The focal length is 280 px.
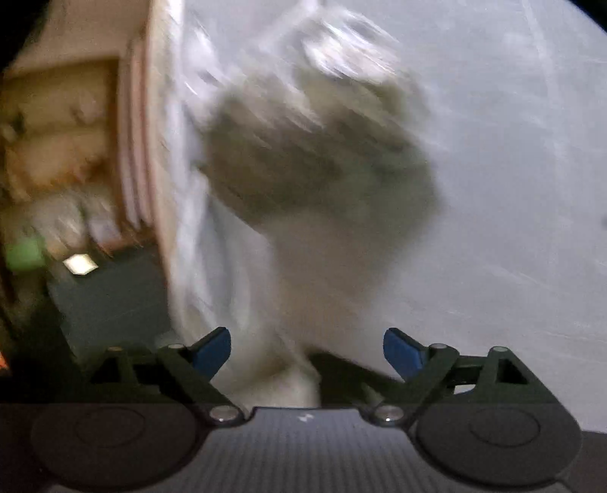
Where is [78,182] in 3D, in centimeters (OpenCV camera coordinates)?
(-135.4, -47.1, 122.9)

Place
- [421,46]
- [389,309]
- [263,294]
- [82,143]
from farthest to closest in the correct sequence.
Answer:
[82,143], [263,294], [389,309], [421,46]

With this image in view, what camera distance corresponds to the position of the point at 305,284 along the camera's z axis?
50.7 cm

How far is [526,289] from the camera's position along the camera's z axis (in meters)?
0.24

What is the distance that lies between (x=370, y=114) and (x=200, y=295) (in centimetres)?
53.4

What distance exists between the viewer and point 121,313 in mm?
794

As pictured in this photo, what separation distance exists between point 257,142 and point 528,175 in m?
0.28

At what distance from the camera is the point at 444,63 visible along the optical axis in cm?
23.0

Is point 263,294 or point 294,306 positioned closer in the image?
point 294,306

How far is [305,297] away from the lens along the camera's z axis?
51.7 cm

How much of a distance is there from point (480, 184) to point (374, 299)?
0.22 m

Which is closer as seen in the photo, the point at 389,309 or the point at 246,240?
the point at 389,309

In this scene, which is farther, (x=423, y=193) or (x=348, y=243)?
(x=348, y=243)

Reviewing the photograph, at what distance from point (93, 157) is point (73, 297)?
3.515 ft

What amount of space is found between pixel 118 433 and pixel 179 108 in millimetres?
630

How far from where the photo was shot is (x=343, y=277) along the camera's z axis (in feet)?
1.44

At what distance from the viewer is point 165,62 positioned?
46.1 centimetres

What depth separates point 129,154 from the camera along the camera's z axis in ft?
4.30

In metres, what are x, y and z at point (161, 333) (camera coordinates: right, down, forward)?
(-0.522, 0.258, 0.903)

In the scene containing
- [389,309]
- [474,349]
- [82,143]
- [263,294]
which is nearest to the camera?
[474,349]

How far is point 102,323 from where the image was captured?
74.9 cm

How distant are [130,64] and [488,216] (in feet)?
5.97

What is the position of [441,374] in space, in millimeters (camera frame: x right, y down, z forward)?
(40, 33, 70)
